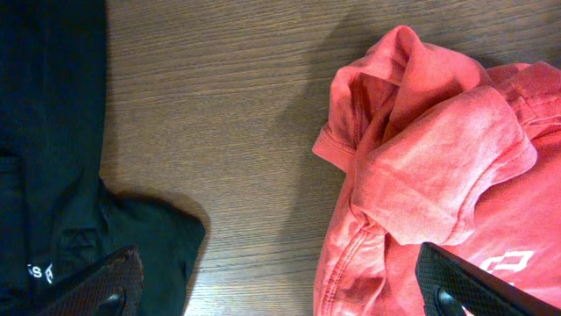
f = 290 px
I need the approach-axis distance from the fingertips to the black garment near (67, 224).
A. 27.6 centimetres
B. 13.6 centimetres
B. 13.6 centimetres
I need the approach-axis distance from the fingertips to the T-shirt near (441, 130).
A. 5.8 centimetres
B. 9.0 centimetres
B. 9.0 centimetres
lateral delta fingertips to the black garment near (67, 224)
A. 19.8 centimetres to the left
B. 19.8 centimetres to the right
A. 19.8 centimetres to the left
Please say if the T-shirt near (441, 130) is on the left or right of the tool.
A. right
B. left
A. right
